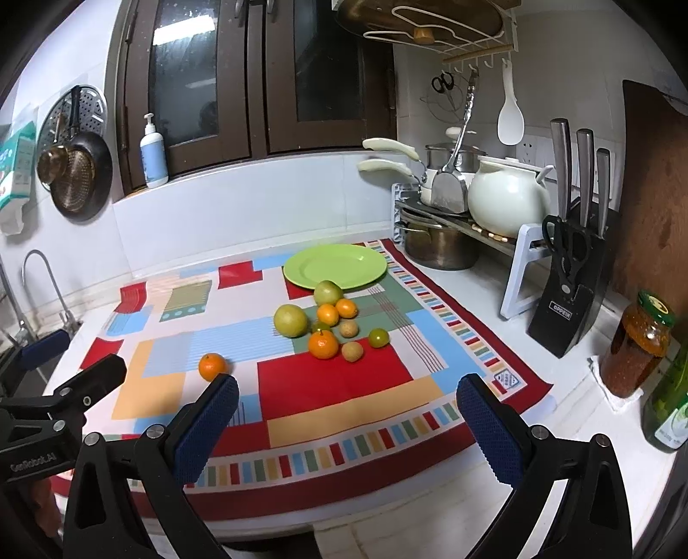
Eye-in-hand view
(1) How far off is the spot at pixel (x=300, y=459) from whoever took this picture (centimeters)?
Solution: 22.5 cm
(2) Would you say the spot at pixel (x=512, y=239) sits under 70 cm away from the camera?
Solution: Yes
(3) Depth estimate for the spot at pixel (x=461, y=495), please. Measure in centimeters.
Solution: 17.8 cm
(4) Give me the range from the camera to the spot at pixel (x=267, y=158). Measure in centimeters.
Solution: 56.0 cm
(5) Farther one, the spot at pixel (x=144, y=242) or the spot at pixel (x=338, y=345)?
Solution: The spot at pixel (x=144, y=242)
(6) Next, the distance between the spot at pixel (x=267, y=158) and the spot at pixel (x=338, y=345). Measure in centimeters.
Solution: 48.5 cm
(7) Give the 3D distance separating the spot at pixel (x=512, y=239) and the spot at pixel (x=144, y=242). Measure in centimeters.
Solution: 78.6 cm
